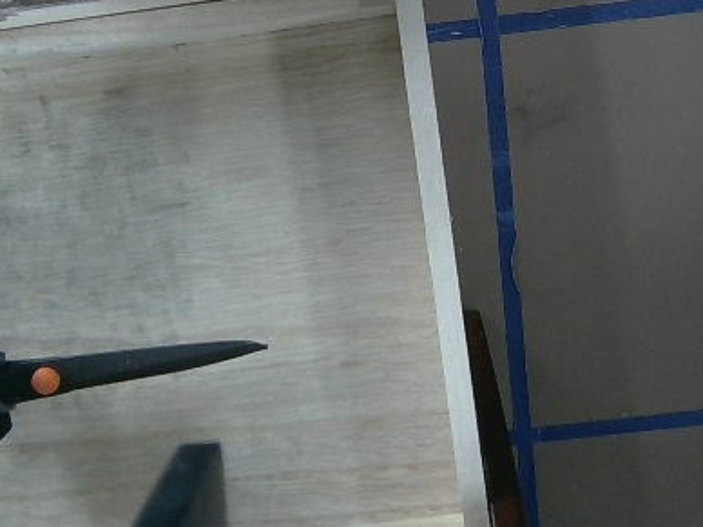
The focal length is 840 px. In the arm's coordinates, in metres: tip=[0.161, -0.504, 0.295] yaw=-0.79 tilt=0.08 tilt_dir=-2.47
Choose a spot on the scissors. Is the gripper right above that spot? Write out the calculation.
Scissors: pixel (127, 366)
Going straight down, the gripper lands at: (449, 243)
Gap right in the picture ~ -0.117 m
Gap up in the picture ~ -0.043 m
Picture right, in the arm's axes = (cos(yaw), sin(yaw)) = (cos(-0.79), sin(-0.79)) = (0.704, -0.710)
Picture up, in the arm's axes = (-sin(yaw), cos(yaw)) = (0.710, 0.704)
Move = gap right * picture right + gap up * picture up = -0.117 * (0.704, -0.710) + (-0.043) * (0.710, 0.704) = (-0.113, 0.053) m
New position = tip + move = (0.161, -0.504) + (-0.113, 0.053) = (0.048, -0.451) m
Distance to move = sqrt((-0.113)**2 + 0.053**2) = 0.125 m
Lined up (within 0.02 m)? 0.125 >= 0.02, so no
